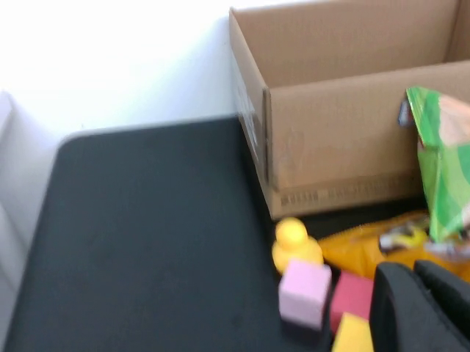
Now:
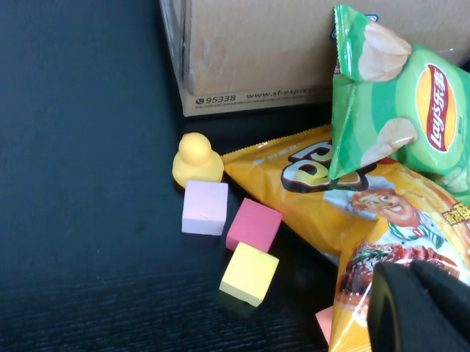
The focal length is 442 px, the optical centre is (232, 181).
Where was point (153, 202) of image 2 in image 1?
[249, 293]
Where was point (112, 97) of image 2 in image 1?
[205, 209]
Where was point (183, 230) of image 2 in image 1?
[281, 315]
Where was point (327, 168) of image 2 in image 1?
[427, 231]
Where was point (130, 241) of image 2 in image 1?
[230, 330]
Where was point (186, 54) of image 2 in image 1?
[269, 149]
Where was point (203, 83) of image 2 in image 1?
[286, 179]
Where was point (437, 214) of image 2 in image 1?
out of view
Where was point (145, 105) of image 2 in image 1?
[235, 212]
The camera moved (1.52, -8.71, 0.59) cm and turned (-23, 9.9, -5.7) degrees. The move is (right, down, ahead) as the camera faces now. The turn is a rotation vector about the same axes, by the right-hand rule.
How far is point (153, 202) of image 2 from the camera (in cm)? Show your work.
Same point in image 1: (249, 293)
Lens distortion: small
With the camera's turn undone = (249, 293) rotated by (23, -9.9, 5.7) degrees = (170, 110)
Shift in y = 110 - 202 = -92 px
Pixels from centre = 110 - 181 = -71 px
Depth = (focal length × move down - pixels from centre × move ahead) / shift = (442 × (-8.71) - (-71) × 0.59) / (-92) = (-3849.82 - (-41.89)) / (-92) = -3807.93 / (-92) = 41.4 cm
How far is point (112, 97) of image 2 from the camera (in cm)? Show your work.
Same point in image 1: (205, 209)
Lens distortion: small
With the camera's turn undone = (205, 209) rotated by (23, -9.9, 5.7) degrees = (128, 16)
Shift in y = 16 - 97 = -81 px
Pixels from centre = 16 - 181 = -165 px
Depth = (focal length × move down - pixels from centre × move ahead) / shift = (442 × (-8.71) - (-165) × 0.59) / (-81) = (-3849.82 - (-97.35)) / (-81) = -3752.47 / (-81) = 46.3 cm
